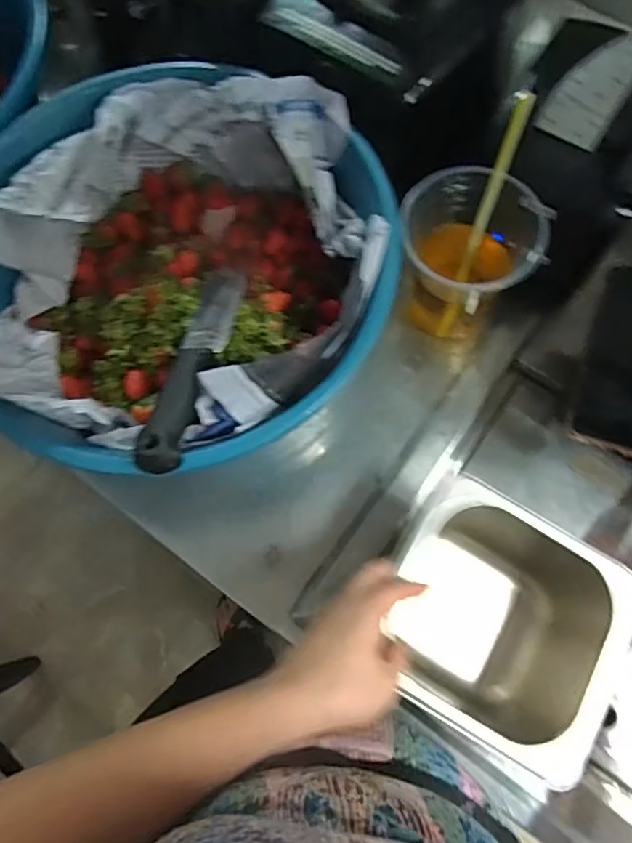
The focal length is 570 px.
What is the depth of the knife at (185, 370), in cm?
45.4
